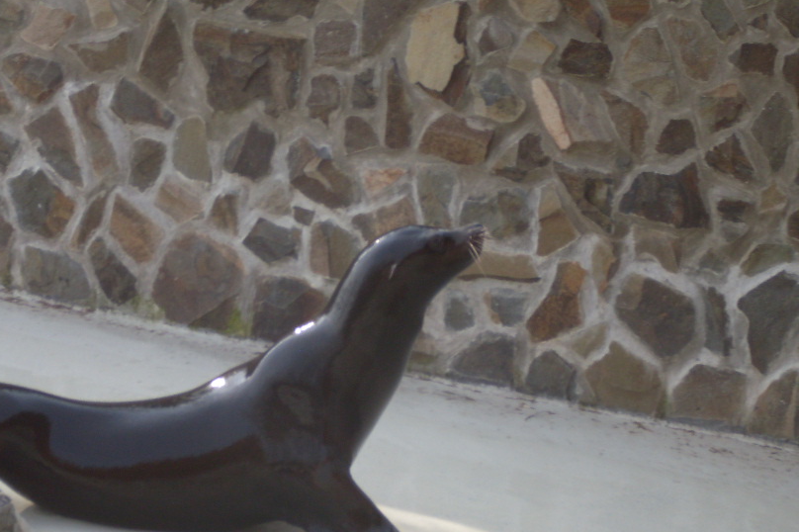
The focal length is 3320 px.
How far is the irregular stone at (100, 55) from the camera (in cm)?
945.9
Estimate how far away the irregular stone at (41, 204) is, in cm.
980.6
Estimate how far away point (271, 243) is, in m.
9.39
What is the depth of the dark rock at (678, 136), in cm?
862.7
